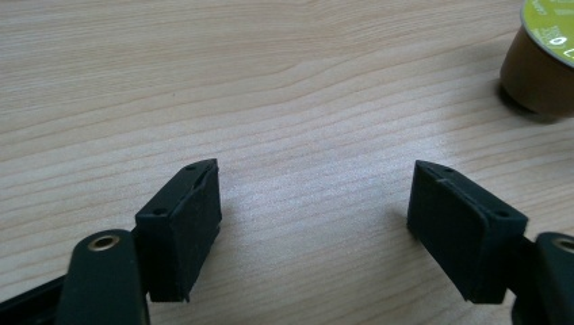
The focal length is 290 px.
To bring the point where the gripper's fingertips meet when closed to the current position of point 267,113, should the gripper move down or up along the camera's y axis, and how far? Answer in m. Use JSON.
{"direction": "up", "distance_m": 0.030}

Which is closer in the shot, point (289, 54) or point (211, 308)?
point (211, 308)

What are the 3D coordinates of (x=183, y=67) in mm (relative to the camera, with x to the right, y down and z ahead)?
(-51, -47, 145)

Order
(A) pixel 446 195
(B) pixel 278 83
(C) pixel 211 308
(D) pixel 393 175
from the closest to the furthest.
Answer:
(A) pixel 446 195 → (C) pixel 211 308 → (D) pixel 393 175 → (B) pixel 278 83

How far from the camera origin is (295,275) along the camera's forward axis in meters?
0.098

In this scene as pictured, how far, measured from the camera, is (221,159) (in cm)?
12.0

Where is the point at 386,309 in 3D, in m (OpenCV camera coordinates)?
(0.032, 0.047, 0.093)

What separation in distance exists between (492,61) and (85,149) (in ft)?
0.638

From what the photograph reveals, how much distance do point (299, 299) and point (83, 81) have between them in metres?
0.140

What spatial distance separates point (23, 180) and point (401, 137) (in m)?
0.153

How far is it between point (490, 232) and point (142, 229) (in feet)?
0.240

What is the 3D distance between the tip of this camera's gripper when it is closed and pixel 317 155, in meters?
0.013

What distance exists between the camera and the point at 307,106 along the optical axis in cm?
13.3

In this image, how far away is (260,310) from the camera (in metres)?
0.093

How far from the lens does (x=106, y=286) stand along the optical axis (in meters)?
0.052

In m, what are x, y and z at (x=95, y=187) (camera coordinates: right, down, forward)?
(-0.074, 0.010, 0.113)

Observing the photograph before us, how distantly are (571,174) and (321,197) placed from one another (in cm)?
10.1

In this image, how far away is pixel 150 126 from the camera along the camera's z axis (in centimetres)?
12.7

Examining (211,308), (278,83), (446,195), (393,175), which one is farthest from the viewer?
(278,83)

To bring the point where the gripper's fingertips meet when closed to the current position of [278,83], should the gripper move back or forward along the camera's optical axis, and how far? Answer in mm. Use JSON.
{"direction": "forward", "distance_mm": 26}

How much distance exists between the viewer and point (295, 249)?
10.2cm

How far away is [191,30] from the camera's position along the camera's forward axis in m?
0.159

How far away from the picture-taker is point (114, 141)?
4.85 inches

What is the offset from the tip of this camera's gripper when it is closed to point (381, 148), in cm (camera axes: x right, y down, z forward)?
(2.9, -1.3, 0.9)

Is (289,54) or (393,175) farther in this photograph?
(289,54)

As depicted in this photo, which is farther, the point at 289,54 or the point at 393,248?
the point at 289,54

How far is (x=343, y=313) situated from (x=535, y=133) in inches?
4.45
